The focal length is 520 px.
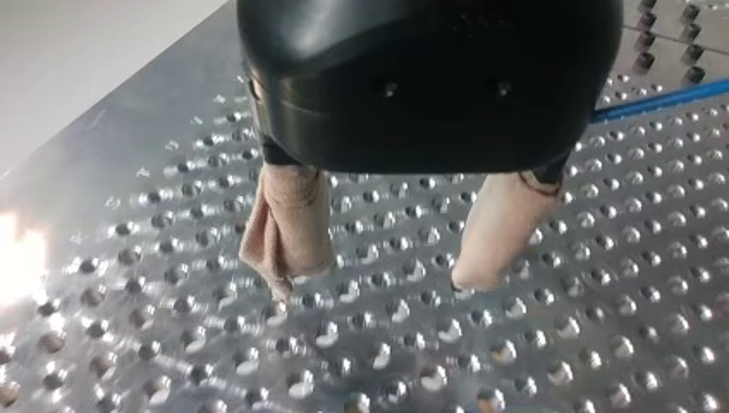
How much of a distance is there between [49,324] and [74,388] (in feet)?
0.088

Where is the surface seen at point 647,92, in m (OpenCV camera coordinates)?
(0.162, -0.076, 0.306)

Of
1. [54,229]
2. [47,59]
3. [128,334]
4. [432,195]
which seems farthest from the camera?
[47,59]

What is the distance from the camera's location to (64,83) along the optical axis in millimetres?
262

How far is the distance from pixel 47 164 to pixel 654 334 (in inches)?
10.07

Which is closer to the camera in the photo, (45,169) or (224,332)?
(224,332)

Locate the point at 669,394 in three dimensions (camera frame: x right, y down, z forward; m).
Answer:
(0.104, 0.060, 0.182)

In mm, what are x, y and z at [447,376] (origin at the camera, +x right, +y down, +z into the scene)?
(26, 52, 179)

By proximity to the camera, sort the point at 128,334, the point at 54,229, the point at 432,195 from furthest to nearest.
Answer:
the point at 432,195 > the point at 54,229 > the point at 128,334

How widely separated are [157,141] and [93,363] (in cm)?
10.9

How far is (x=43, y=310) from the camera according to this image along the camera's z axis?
181 mm

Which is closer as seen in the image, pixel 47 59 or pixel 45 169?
pixel 45 169

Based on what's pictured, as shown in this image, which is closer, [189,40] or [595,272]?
[595,272]

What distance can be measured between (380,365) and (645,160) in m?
0.179

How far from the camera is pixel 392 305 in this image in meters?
0.196

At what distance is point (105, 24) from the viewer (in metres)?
0.301

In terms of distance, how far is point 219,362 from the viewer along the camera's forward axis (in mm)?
175

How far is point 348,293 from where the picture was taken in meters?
0.198

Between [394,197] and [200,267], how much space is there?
8.7 centimetres

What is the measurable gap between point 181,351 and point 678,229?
0.214 m

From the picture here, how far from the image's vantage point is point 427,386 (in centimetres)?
17.6

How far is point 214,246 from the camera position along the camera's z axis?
0.672ft

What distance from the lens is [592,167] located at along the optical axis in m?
0.262
